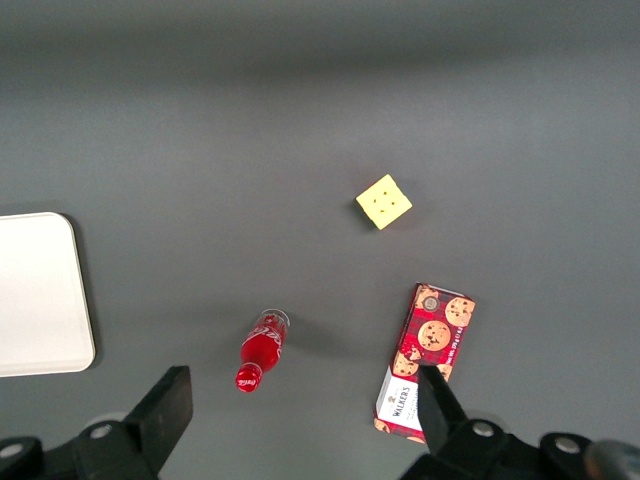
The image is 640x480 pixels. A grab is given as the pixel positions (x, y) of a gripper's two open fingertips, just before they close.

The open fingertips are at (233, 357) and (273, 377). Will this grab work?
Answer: Yes

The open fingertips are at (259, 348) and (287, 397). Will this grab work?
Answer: No

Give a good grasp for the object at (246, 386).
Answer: [[236, 355], [273, 373]]

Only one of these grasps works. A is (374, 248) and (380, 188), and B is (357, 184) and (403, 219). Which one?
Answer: B

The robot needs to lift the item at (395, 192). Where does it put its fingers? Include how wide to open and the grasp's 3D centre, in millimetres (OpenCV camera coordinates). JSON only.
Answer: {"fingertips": [[360, 217], [402, 185]], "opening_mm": 77, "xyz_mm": [83, -56, 566]}

